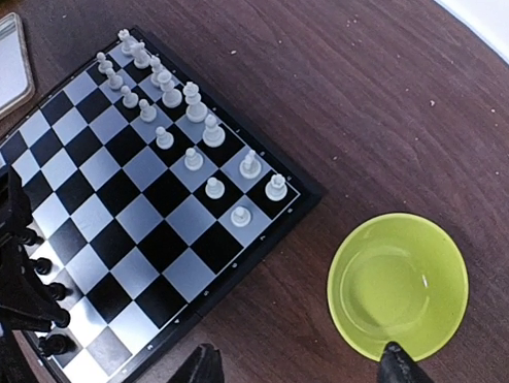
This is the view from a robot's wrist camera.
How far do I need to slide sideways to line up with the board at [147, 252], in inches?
left: 4.7in
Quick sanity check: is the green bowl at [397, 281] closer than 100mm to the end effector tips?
no
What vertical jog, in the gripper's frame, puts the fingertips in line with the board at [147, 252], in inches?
down: 3.0in
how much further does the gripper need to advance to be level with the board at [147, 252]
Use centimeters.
around 15.1cm
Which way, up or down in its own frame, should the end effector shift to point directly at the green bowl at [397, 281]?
down
